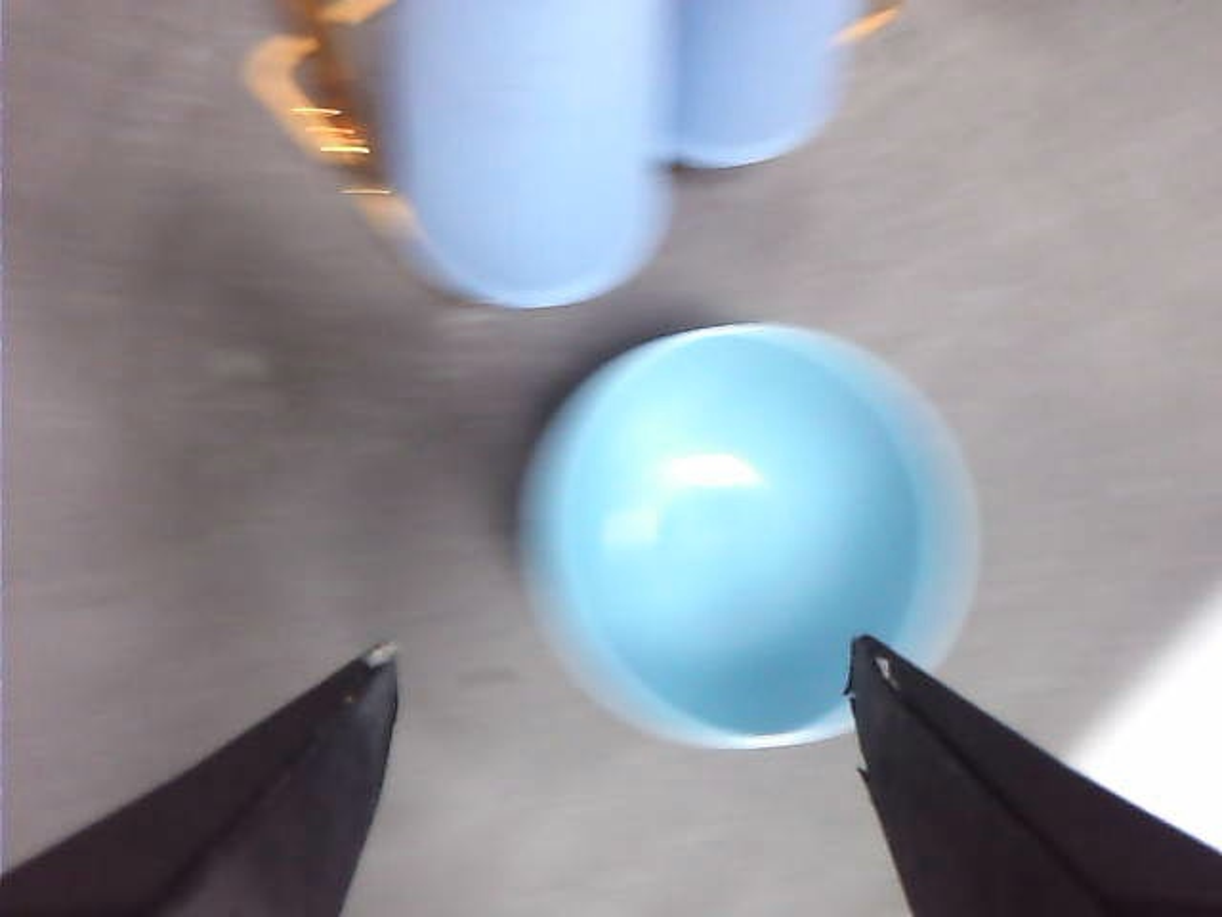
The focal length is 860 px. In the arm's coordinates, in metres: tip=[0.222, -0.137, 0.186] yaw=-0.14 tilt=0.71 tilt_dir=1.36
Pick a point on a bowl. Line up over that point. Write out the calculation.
Bowl: pixel (749, 501)
Spot straight below the gripper: (597, 728)
Gap right in the image ≈ 0.053 m
Gap up in the image ≈ 0.076 m
Image right, in the arm's axes = (cos(yaw), sin(yaw)) = (cos(-0.14), sin(-0.14)) = (0.990, -0.140)
Image up, in the arm's axes = (-sin(yaw), cos(yaw)) = (0.140, 0.990)
Move = gap right × image right + gap up × image up = 0.053 × (0.990, -0.140) + 0.076 × (0.140, 0.990) = (0.063, 0.068) m
Target = tip + move = (0.222, -0.137) + (0.063, 0.068) = (0.285, -0.069) m
Distance to move = √(0.063² + 0.068²) = 0.093 m
Lined up before moving (within 0.02 m)? 0.093 ≥ 0.02, so no
